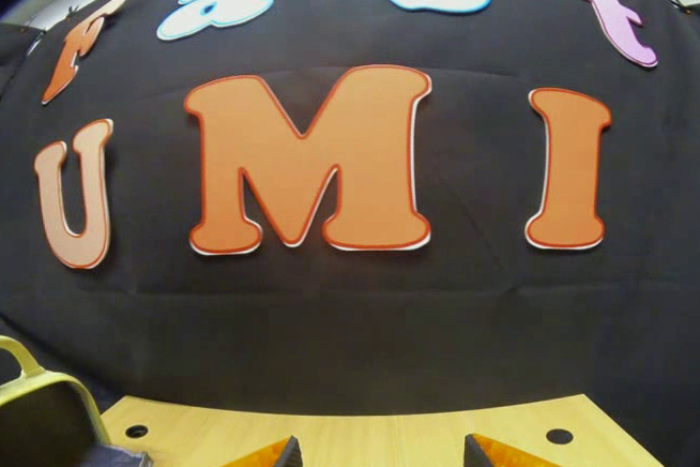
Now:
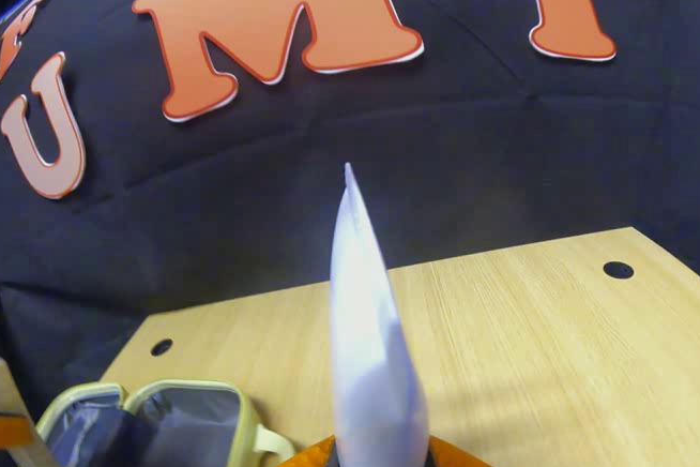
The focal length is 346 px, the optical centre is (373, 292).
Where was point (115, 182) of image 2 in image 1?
[130, 280]
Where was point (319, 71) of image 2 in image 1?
[335, 245]
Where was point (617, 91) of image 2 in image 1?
[592, 277]
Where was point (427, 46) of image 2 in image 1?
[433, 236]
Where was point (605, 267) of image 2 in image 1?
[548, 433]
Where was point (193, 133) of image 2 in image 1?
[213, 268]
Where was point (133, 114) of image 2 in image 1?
[162, 225]
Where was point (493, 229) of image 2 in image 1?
[455, 395]
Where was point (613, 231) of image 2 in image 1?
[564, 399]
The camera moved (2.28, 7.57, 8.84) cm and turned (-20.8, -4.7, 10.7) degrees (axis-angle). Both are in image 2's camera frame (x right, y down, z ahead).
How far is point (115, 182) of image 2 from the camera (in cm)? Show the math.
Match in image 1: (130, 280)
Lens distortion: too large to triangulate
Depth by eye ≈ 43.3 cm
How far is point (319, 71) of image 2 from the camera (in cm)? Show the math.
Match in image 1: (335, 245)
Lens distortion: too large to triangulate
Depth by eye ≈ 35.4 cm
